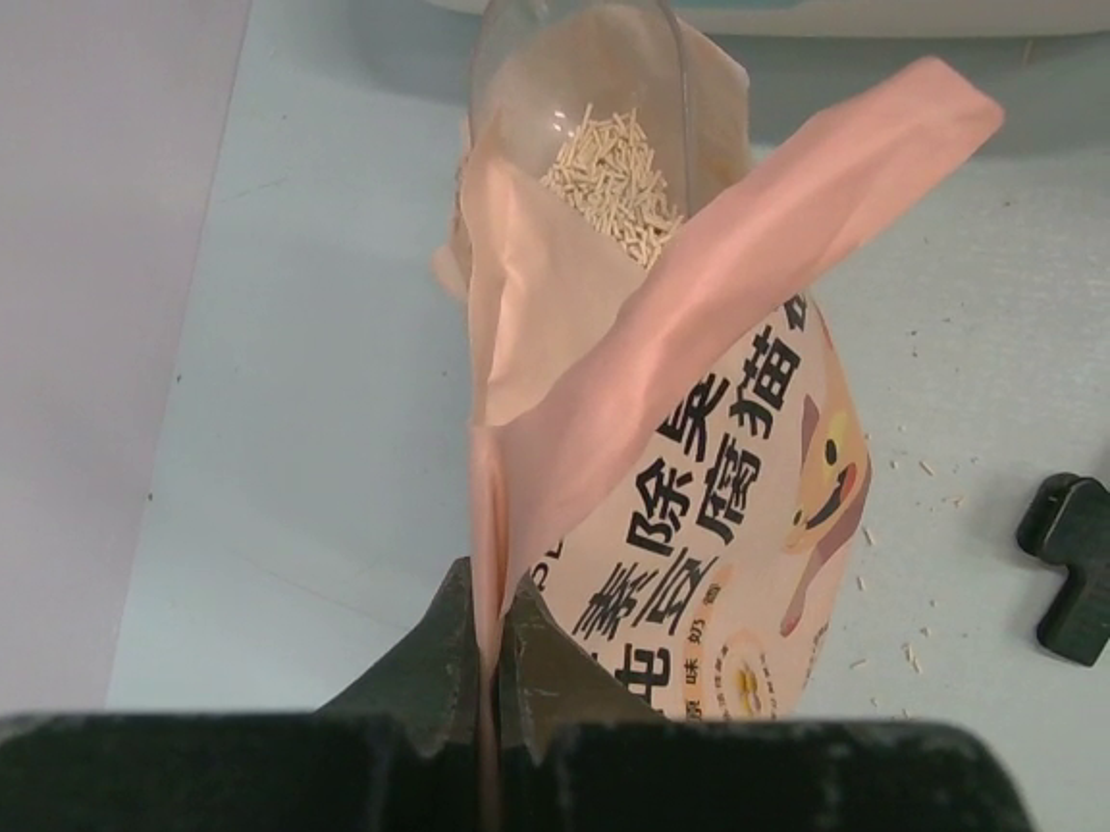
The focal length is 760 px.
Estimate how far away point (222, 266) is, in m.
0.535
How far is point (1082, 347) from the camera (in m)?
0.306
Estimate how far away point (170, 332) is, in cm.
54.6
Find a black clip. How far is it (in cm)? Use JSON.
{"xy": [1072, 569], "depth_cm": 30.2}
